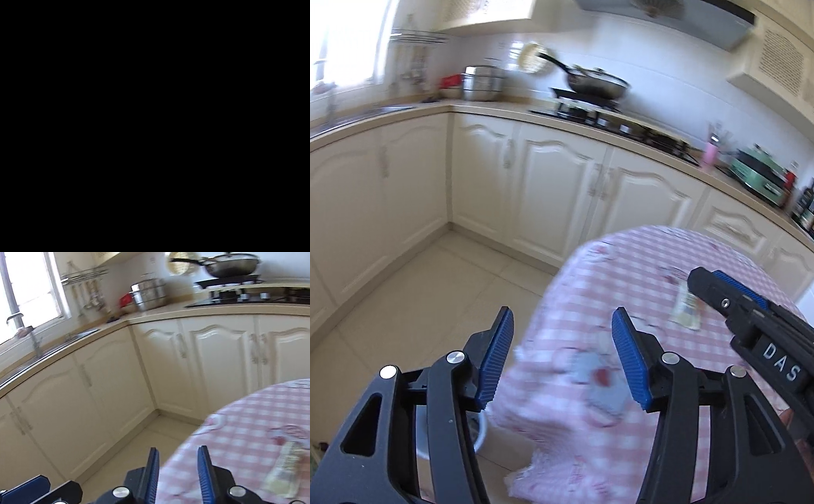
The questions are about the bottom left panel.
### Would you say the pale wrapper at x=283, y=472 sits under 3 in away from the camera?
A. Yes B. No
B.

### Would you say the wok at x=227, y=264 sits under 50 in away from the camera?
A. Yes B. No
A.

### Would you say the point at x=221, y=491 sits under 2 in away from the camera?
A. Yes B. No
B.

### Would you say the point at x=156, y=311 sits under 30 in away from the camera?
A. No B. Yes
A.

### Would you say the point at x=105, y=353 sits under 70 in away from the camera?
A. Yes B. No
A.

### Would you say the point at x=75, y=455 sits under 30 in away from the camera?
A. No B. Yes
A.

